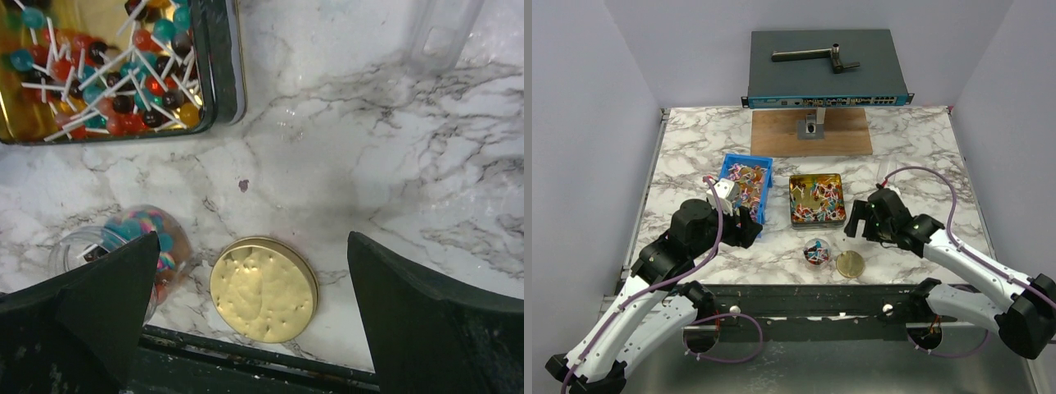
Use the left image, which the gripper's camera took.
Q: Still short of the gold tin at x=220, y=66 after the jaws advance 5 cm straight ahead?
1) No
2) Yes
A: 2
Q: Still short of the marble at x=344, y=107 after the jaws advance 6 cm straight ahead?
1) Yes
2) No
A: 1
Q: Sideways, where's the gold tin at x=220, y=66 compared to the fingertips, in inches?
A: Left: 0.7 in
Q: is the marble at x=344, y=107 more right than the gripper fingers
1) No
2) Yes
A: 2
